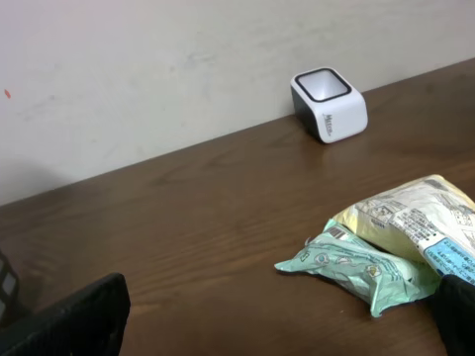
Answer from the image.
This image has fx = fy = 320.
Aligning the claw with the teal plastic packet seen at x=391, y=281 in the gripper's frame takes 0.086 m right and 0.104 m down.
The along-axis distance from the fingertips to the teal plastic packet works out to 0.113 m.
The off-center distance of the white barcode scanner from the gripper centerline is 0.077 m right.
